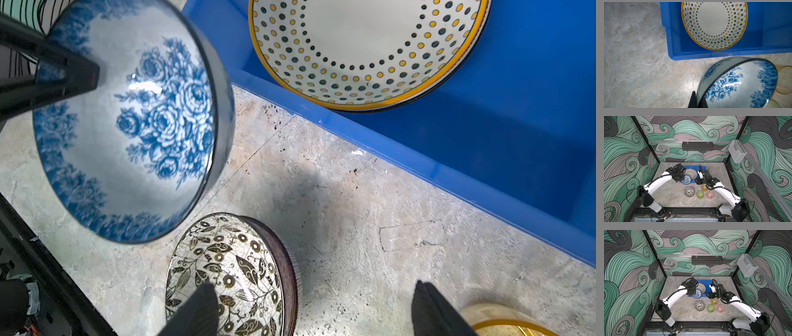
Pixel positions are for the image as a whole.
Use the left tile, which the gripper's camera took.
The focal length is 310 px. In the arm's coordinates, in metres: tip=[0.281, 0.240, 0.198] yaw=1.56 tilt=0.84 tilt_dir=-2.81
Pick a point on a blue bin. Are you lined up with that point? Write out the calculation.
Blue bin: at (574, 163)
Going straight down, the gripper lands at: (387, 254)
Error right in the image ≈ 0.143 m
Error up in the image ≈ 0.064 m
Image right, in the arm's axes = (cos(yaw), sin(yaw)) = (cos(1.56), sin(1.56)) = (0.011, 1.000)
Image up, in the arm's axes = (-sin(yaw), cos(yaw)) = (-1.000, 0.011)
Move = error right × image right + error up × image up = 0.143 × (0.011, 1.000) + 0.064 × (-1.000, 0.011) = (-0.062, 0.144) m
New position = tip + move = (0.281, 0.240) + (-0.062, 0.144) = (0.219, 0.384) m
Distance to move = √((-0.062)² + 0.144²) = 0.157 m
Lined up (within 0.02 m)? 0.157 ≥ 0.02, so no
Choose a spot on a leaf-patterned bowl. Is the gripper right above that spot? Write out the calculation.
Leaf-patterned bowl: at (241, 271)
Going straight down, the gripper lands at: (387, 254)
Error right in the image ≈ -0.129 m
Error up in the image ≈ -0.014 m
Image right, in the arm's axes = (cos(yaw), sin(yaw)) = (cos(1.56), sin(1.56)) = (0.011, 1.000)
Image up, in the arm's axes = (-sin(yaw), cos(yaw)) = (-1.000, 0.011)
Move = error right × image right + error up × image up = -0.129 × (0.011, 1.000) + (-0.014) × (-1.000, 0.011) = (0.013, -0.129) m
New position = tip + move = (0.281, 0.240) + (0.013, -0.129) = (0.294, 0.111) m
Distance to move = √(0.013² + (-0.129)²) = 0.130 m
Lined up (within 0.02 m)? 0.130 ≥ 0.02, so no
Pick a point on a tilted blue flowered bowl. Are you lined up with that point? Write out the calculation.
Tilted blue flowered bowl: at (147, 139)
Going straight down, the gripper lands at: (387, 254)
Error right in the image ≈ -0.128 m
Error up in the image ≈ 0.072 m
Image right, in the arm's axes = (cos(yaw), sin(yaw)) = (cos(1.56), sin(1.56)) = (0.011, 1.000)
Image up, in the arm's axes = (-sin(yaw), cos(yaw)) = (-1.000, 0.011)
Move = error right × image right + error up × image up = -0.128 × (0.011, 1.000) + 0.072 × (-1.000, 0.011) = (-0.073, -0.127) m
New position = tip + move = (0.281, 0.240) + (-0.073, -0.127) = (0.208, 0.113) m
Distance to move = √((-0.073)² + (-0.127)²) = 0.146 m
Lined up (within 0.02 m)? 0.146 ≥ 0.02, so no
